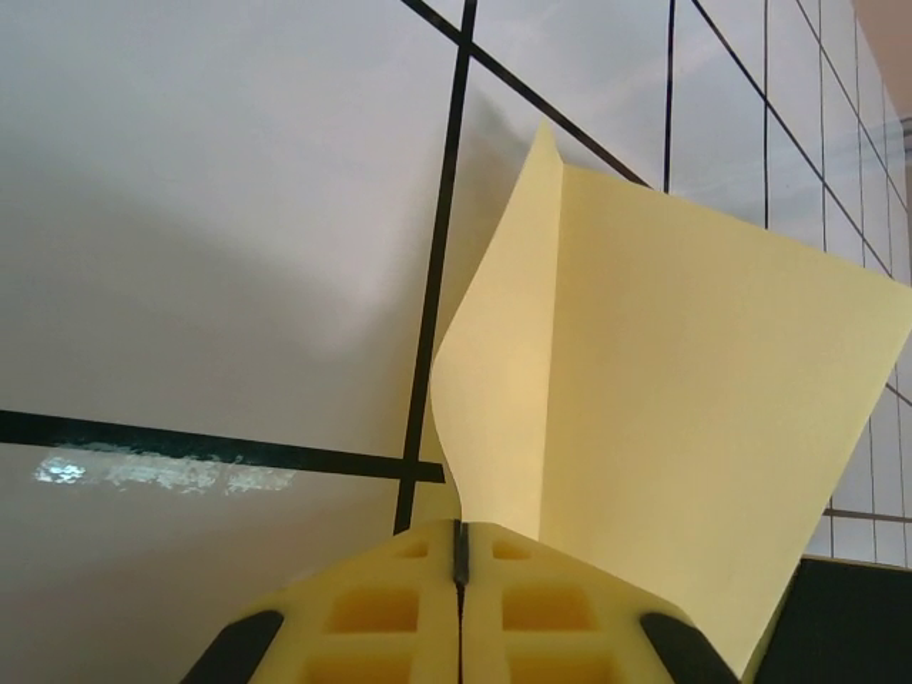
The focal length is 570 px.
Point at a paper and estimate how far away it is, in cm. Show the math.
Pixel: (660, 376)
Endpoints: (457, 310), (835, 486)
Size in the image = sqrt((835 - 457)**2 + (486 - 310)**2) = 417 px
Real size ~ 9.2 cm
Distance from the camera = focal length * real size / size in the image = 570 * 9.2 / 417 = 12.6 cm
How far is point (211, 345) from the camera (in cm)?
8.9
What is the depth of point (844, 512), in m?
0.327
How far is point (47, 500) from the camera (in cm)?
7.3
